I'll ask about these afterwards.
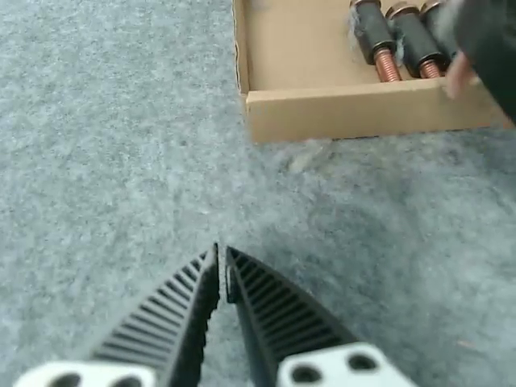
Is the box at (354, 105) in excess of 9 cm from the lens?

Yep.

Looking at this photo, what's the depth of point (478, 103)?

Point (478, 103) sits about 17.3 cm away.

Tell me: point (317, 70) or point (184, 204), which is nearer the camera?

Should be point (184, 204).

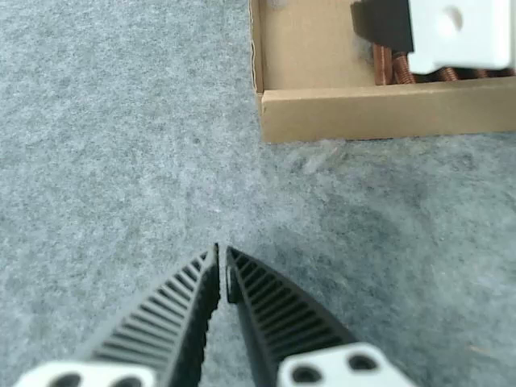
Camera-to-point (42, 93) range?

Somewhere near 22.8 cm.

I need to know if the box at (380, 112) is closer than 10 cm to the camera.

Nope.

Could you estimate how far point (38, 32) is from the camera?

Approximately 25.2 cm.

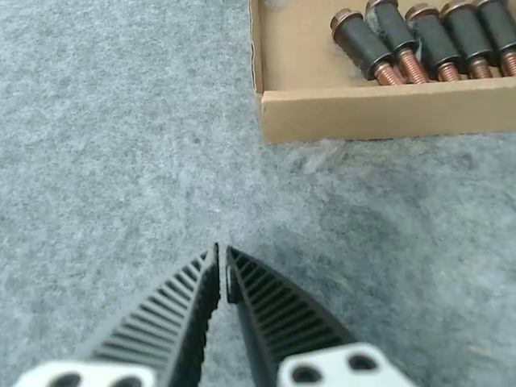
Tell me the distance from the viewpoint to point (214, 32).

Roughly 24.0 cm.

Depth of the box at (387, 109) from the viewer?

Looks like 16.8 cm.

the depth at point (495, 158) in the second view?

I'd say 18.8 cm.

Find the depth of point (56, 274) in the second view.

I'd estimate 17.8 cm.

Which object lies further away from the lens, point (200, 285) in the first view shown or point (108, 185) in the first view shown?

Point (108, 185) in the first view shown is the more distant one.

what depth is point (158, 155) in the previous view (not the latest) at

That's 20.3 cm.

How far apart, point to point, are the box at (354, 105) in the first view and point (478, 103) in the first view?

About 6.0 cm apart.

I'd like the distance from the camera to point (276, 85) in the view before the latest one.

The depth is 21.4 cm.

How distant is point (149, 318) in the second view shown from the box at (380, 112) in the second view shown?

The distance is about 13.6 cm.

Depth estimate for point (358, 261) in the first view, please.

Somewhere near 17.0 cm.

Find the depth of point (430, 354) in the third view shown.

Looks like 15.3 cm.

